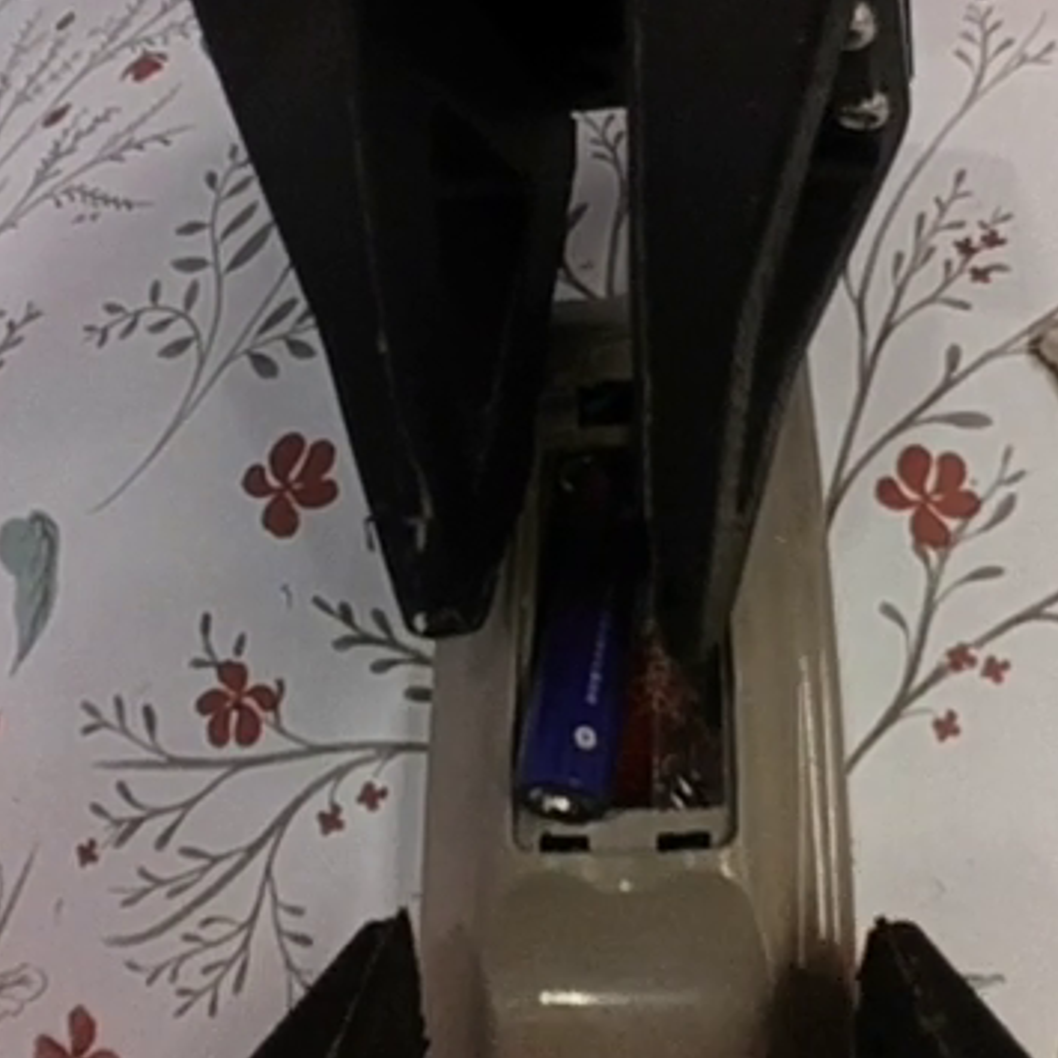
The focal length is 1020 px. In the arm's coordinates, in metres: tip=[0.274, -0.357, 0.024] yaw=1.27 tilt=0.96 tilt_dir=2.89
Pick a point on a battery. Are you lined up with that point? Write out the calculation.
Battery: at (591, 555)
Spot straight below the gripper: (641, 969)
Error right in the image ≈ -0.006 m
Error up in the image ≈ 0.046 m
Image right, in the arm's axes = (cos(yaw), sin(yaw)) = (cos(1.27), sin(1.27)) = (0.296, 0.955)
Image up, in the arm's axes = (-sin(yaw), cos(yaw)) = (-0.955, 0.296)
Move = error right × image right + error up × image up = -0.006 × (0.296, 0.955) + 0.046 × (-0.955, 0.296) = (-0.046, 0.008) m
Target = tip + move = (0.274, -0.357) + (-0.046, 0.008) = (0.228, -0.349) m
Distance to move = √((-0.046)² + 0.008²) = 0.047 m
Lined up (within 0.02 m)? 0.047 ≥ 0.02, so no
